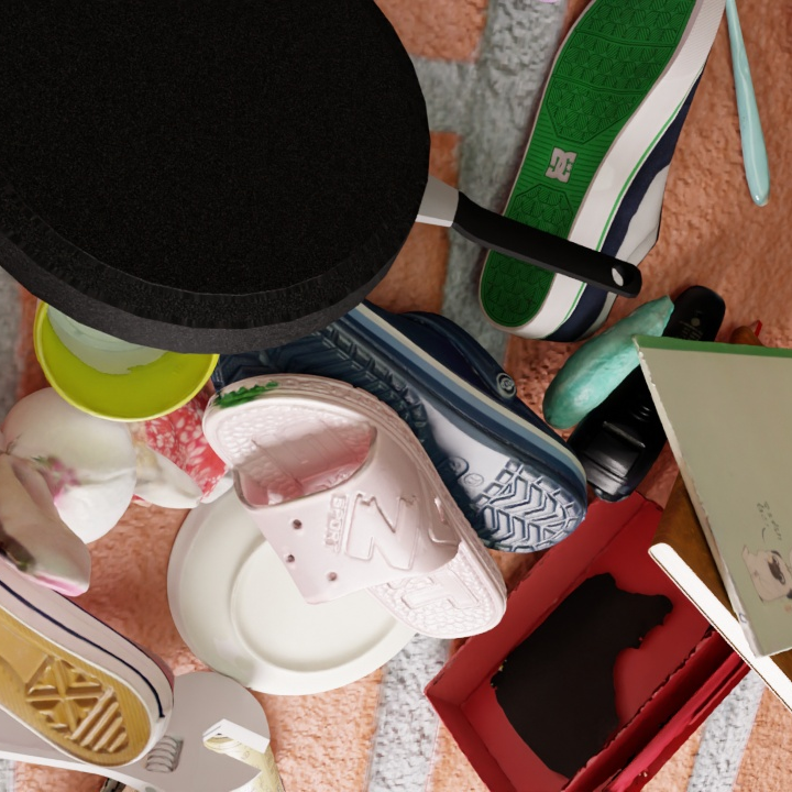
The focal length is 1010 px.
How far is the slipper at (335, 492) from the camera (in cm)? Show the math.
Edge pixels: (269, 374), (434, 638)
Real span parallel to the image plane ≈ 16.9 cm
Apparent span = √((434 - 269)² + (638 - 374)²) = 311 px
Distance from the camera = focal length × real span / apparent span = 1010 × 16.9 / 311 = 54.9 cm
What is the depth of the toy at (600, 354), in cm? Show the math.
Edge pixels: (545, 420), (669, 297)
Real span parallel to the image plane ≈ 10.5 cm
Apparent span = √((669 - 545)² + (420 - 297)²) = 175 px
Distance from the camera = focal length × real span / apparent span = 1010 × 10.5 / 175 = 60.6 cm
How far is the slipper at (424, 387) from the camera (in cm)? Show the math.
Edge pixels: (221, 356), (551, 545)
Real span parallel to the image plane ≈ 21.8 cm
Apparent span = √((551 - 221)² + (545 - 356)²) = 380 px
Distance from the camera = focal length × real span / apparent span = 1010 × 21.8 / 380 = 57.9 cm
